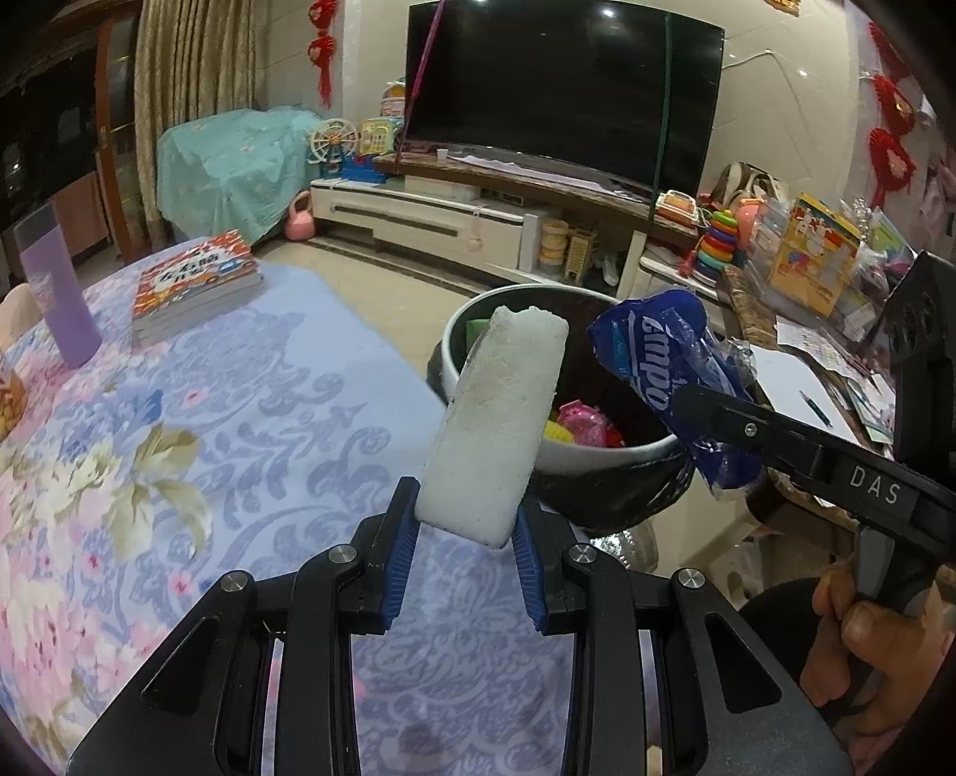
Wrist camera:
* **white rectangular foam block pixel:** (499, 427)
